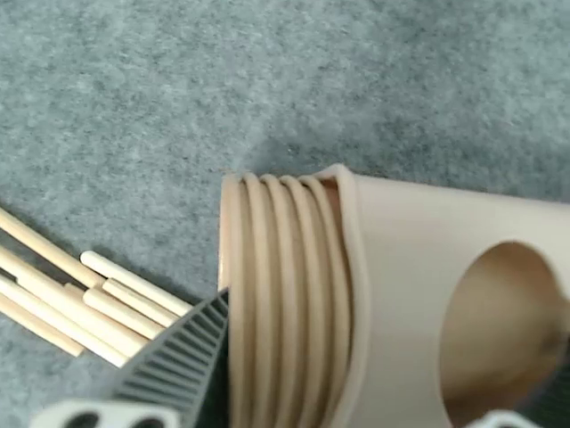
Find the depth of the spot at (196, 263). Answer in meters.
about 0.161 m

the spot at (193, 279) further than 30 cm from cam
no

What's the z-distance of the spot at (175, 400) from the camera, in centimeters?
about 7.9 cm

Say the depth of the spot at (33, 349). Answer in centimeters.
about 14.8 cm

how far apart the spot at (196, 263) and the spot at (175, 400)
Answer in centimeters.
about 8.4 cm

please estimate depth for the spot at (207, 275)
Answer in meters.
about 0.163 m

